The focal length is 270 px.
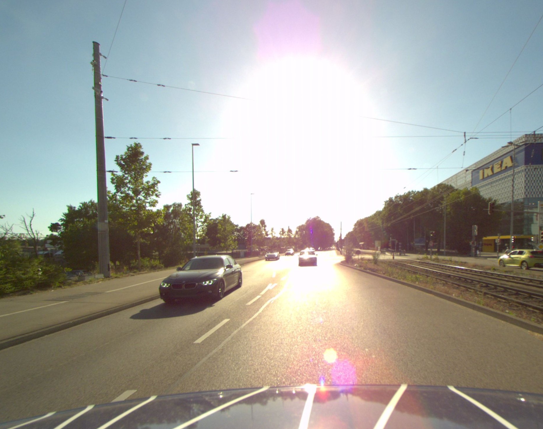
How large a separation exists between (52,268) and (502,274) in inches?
887

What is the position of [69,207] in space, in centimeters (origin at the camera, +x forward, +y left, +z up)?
(7884, 5039, 95)

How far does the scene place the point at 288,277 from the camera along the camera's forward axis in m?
14.8

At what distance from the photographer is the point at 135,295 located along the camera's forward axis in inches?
417

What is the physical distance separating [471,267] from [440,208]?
65335mm

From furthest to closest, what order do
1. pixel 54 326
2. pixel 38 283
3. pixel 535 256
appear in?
pixel 535 256, pixel 38 283, pixel 54 326

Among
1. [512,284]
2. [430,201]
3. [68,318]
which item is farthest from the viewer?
[430,201]

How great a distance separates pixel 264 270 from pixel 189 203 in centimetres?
1564

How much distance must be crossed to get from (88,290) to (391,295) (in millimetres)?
11969

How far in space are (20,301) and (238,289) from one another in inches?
269

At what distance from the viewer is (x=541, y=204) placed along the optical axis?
72.8ft

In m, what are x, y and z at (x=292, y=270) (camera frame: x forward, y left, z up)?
(19.99, -1.71, -4.27)

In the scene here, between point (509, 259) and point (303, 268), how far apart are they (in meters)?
15.5

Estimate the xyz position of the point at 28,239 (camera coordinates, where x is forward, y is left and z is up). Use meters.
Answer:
(12.50, 9.58, -1.17)

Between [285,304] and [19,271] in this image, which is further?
[19,271]

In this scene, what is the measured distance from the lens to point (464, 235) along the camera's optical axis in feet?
188

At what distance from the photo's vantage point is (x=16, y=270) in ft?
36.5

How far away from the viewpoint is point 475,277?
40.7ft

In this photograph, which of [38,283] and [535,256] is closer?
[38,283]

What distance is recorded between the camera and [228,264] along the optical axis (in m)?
10.6

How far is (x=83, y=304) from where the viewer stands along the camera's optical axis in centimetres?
901

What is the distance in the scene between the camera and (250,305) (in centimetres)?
785

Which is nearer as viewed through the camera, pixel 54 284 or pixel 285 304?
pixel 285 304
